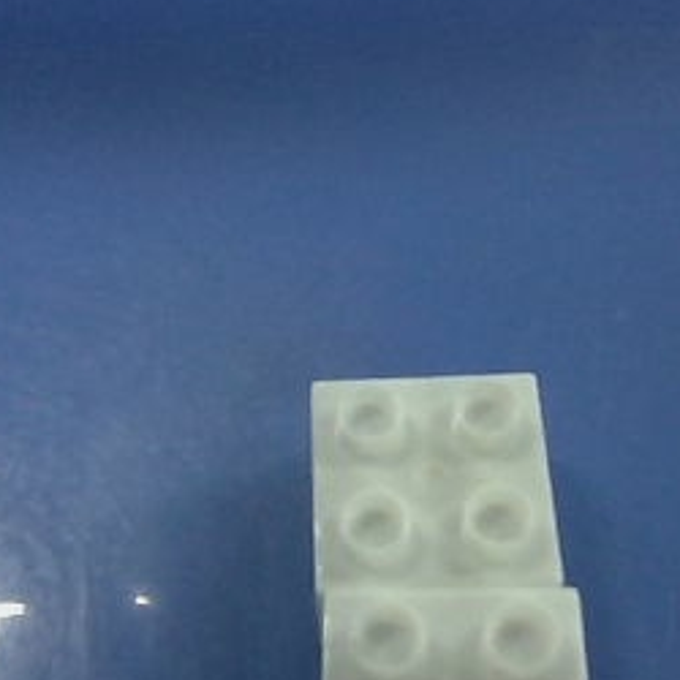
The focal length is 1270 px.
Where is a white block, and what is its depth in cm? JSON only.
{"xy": [431, 469], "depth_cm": 17.1}
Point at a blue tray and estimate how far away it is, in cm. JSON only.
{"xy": [50, 115], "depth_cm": 23.4}
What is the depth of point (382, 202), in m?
0.22
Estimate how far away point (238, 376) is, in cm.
20.3
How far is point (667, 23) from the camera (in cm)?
24.7
